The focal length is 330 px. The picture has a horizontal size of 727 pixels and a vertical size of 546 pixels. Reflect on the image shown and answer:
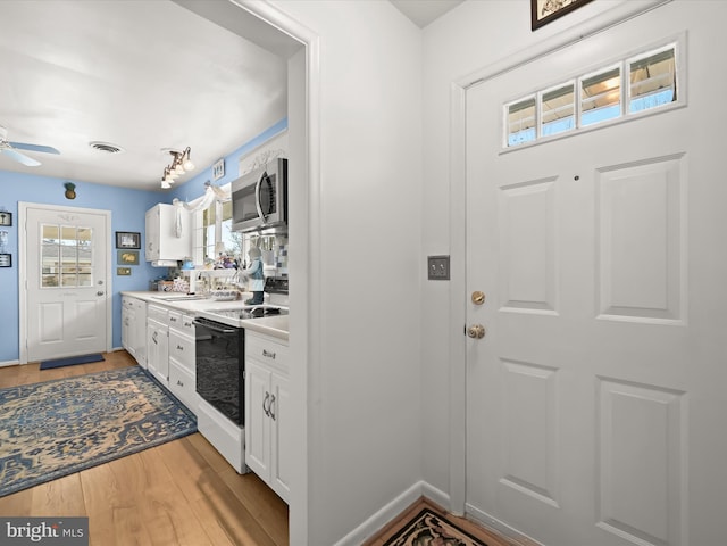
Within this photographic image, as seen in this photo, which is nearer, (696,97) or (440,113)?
(696,97)

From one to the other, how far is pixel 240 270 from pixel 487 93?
9.27 ft

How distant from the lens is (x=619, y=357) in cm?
118

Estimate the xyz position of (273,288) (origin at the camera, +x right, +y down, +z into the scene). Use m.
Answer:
(-0.76, 0.13, 2.79)

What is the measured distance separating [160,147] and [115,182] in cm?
198

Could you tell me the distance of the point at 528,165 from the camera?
1378 millimetres

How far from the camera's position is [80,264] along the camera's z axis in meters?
4.75

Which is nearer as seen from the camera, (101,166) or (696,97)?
(696,97)

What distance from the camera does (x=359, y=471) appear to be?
143 centimetres

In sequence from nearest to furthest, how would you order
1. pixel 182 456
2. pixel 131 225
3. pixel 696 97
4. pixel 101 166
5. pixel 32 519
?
pixel 696 97, pixel 32 519, pixel 182 456, pixel 101 166, pixel 131 225

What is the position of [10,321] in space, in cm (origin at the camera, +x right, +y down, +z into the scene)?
(-454, 62, 427)

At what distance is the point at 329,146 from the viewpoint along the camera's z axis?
1.32m

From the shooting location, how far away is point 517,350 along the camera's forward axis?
4.65 feet

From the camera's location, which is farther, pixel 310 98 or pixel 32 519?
pixel 32 519

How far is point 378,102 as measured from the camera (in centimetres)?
151

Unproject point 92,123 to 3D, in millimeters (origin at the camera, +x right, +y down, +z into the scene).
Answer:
(-2364, -1303, 2895)

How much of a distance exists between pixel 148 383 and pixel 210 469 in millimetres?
2036

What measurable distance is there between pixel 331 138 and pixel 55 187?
524cm

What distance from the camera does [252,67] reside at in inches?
84.4

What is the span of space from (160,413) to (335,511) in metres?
2.13

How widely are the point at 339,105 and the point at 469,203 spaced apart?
2.36ft

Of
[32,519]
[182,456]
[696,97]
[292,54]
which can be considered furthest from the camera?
[182,456]

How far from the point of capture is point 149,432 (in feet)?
8.00
